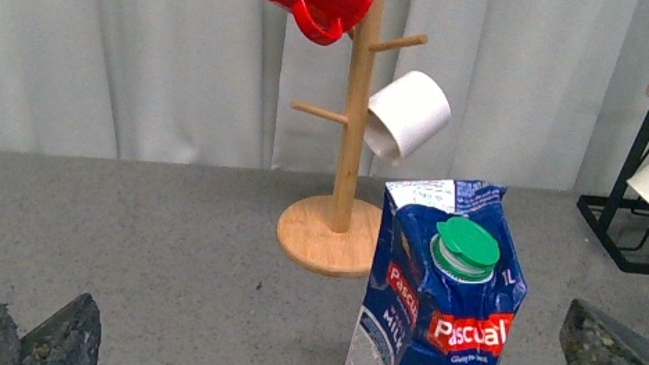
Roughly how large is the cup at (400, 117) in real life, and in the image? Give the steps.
Real size ≈ 8.7 cm
Opposite edges: (367, 145), (438, 86)
Size in the image = √((438 - 367)² + (145 - 86)²) = 92 px
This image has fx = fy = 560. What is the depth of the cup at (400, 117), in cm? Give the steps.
Depth = focal length · real size / size in the image = 560 · 8.7 / 92 = 53.0 cm
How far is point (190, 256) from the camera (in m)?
0.55
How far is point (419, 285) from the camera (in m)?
0.26
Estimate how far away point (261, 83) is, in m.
0.65
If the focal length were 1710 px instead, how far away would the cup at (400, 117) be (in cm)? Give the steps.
Depth = focal length · real size / size in the image = 1710 · 8.7 / 92 = 161.7 cm
